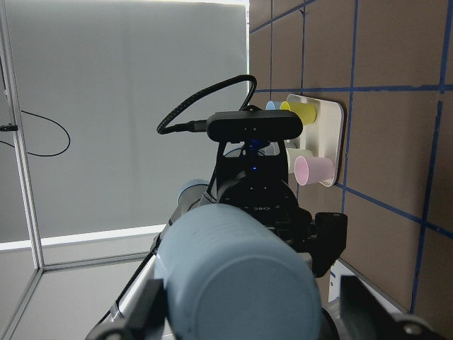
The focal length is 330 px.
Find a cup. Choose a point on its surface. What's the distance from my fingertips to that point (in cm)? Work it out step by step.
Where the fingertips would meet: pixel (252, 288), depth ≈ 16.0 cm
Cup: pixel (312, 170), depth ≈ 82.6 cm
Ahead = object depth - fingertip depth = 82.6 - 16.0 = 66.6 cm
Right of the fingertips ≈ 20.0 cm
Down from the fingertips ≈ -5.7 cm
Distance = √(ahead² + right² + down²) = √(66.6² + 20.0² + (-5.7)²) = 69.8 cm
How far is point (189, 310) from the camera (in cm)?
12.8
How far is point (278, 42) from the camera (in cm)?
112.2
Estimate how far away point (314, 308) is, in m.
0.14
